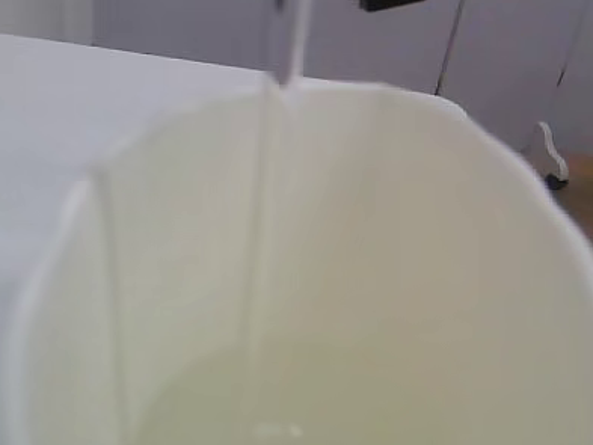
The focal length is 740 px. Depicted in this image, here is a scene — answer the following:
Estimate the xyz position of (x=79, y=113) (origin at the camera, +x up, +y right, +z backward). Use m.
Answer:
(0.062, -0.123, -0.420)

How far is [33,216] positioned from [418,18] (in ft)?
4.042

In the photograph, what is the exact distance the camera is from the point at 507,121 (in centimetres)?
159.3

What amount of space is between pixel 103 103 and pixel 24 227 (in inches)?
5.31

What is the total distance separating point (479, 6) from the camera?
1445mm

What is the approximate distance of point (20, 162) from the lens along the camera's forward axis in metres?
0.367

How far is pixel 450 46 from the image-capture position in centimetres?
148.2

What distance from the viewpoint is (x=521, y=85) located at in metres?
1.549

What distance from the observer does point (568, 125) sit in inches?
63.68

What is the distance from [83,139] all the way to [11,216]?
3.19 inches

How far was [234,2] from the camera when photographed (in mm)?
1309

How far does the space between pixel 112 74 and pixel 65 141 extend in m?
0.097

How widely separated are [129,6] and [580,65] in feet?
2.970

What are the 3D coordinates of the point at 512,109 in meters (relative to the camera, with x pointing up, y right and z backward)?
(0.238, 0.453, -1.578)

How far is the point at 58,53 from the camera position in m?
0.490

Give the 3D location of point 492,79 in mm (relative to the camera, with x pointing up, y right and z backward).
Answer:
(292, 400, -1532)

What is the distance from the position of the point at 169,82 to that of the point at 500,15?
1.136m

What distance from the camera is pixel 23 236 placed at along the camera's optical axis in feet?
1.035
